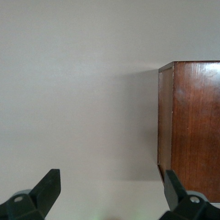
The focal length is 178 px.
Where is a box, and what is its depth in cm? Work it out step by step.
Pixel: (213, 137)
Edges: (212, 61), (212, 202)
Apparent size = 202 - 61 = 141 px
True size ~ 33.7 cm
Depth = focal length * true size / apparent size = 178 * 33.7 / 141 = 42.5 cm
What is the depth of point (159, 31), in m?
0.578
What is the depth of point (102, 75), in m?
0.608
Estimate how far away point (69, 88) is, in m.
0.619
